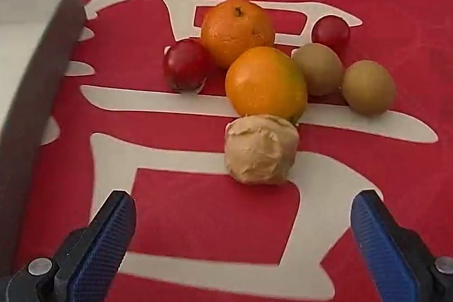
The real-world width of the walnut seen at x=261, y=145 is close to 0.027 m.
